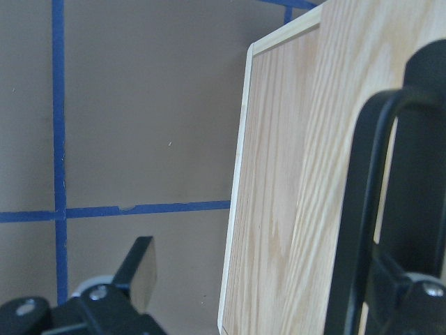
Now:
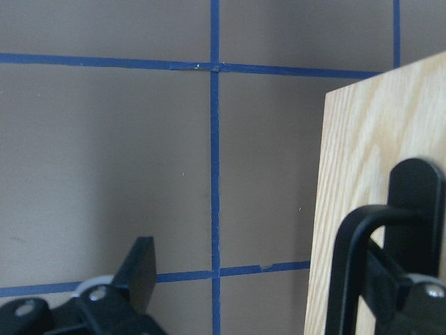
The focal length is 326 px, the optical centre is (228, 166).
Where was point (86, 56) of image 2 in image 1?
out of view
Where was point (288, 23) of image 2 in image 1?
out of view
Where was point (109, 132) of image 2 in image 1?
out of view
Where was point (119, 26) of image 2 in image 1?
out of view
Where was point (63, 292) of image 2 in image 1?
out of view
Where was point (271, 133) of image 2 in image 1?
[134, 50]
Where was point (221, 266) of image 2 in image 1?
[67, 206]
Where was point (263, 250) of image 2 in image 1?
[123, 190]
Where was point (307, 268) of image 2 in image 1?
[177, 212]
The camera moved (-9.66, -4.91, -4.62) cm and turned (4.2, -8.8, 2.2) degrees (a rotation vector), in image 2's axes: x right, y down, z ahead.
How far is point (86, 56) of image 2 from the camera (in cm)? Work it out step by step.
In image 1: out of view, so can't triangulate
Depth ≈ 34.1 cm
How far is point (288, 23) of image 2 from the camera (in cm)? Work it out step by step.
In image 1: out of view, so can't triangulate
Depth ≈ 38.6 cm
